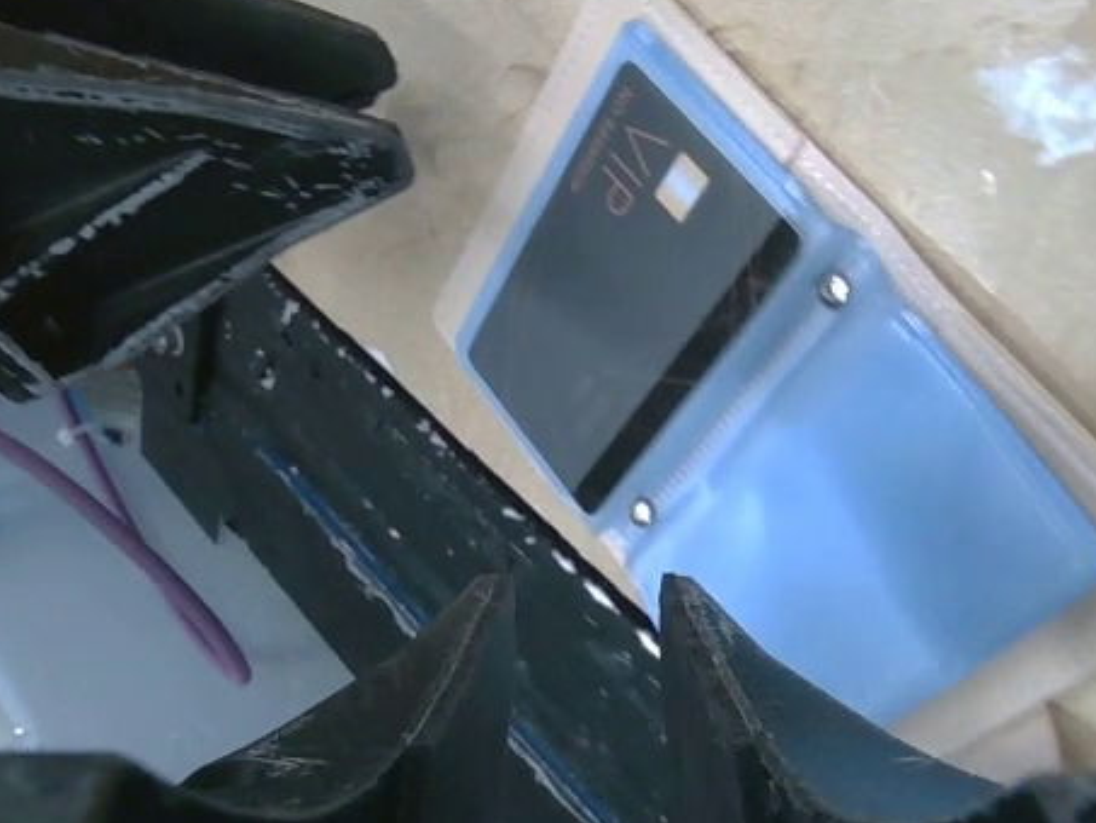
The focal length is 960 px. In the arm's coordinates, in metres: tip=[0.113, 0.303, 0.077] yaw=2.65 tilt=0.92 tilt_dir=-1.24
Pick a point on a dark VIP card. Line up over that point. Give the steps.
Dark VIP card: at (654, 250)
Going straight down, the gripper lands at: (789, 507)
Offset right in the picture ≈ -0.031 m
Offset up in the picture ≈ 0.048 m
Picture right, in the arm's axes = (cos(yaw), sin(yaw)) = (cos(2.65), sin(2.65)) = (-0.882, 0.472)
Picture up, in the arm's axes = (-sin(yaw), cos(yaw)) = (-0.472, -0.882)
Move = offset right * picture right + offset up * picture up = -0.031 * (-0.882, 0.472) + 0.048 * (-0.472, -0.882) = (0.005, -0.057) m
Target = tip + move = (0.113, 0.303) + (0.005, -0.057) = (0.118, 0.246) m
Length of the move = sqrt(0.005^2 + (-0.057)^2) = 0.057 m
Lined up before moving (within 0.02 m)? 0.057 >= 0.02, so no
